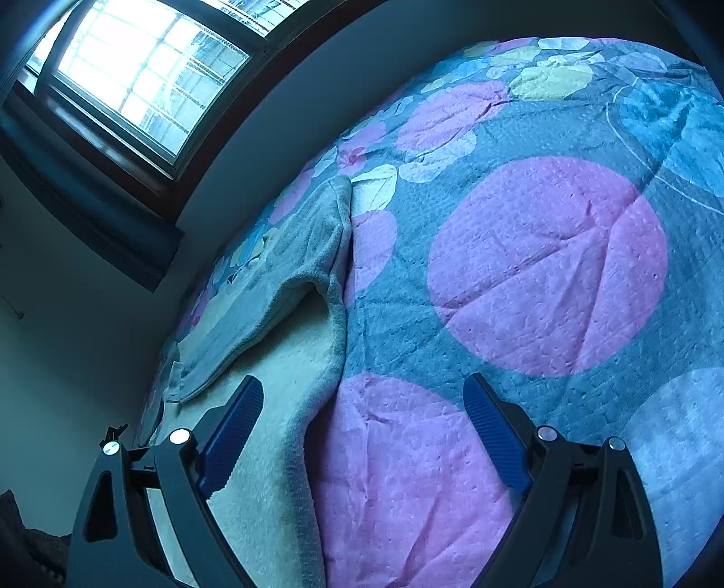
estimated depth of the spot at [335, 381] (inches) = 6
the spot at [456, 441] compared to the spot at [364, 368], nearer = spot at [456, 441]
the spot at [470, 460] depth value (inches) = 3
the spot at [449, 411] / the spot at [335, 381] distance (inches) = 3
the spot at [456, 441] → the spot at [369, 408] length (inches) = 2
more remote of the spot at [369, 408] and the spot at [449, 411] = spot at [369, 408]
sensor-to-spot at [266, 525] distance (inches) = 4
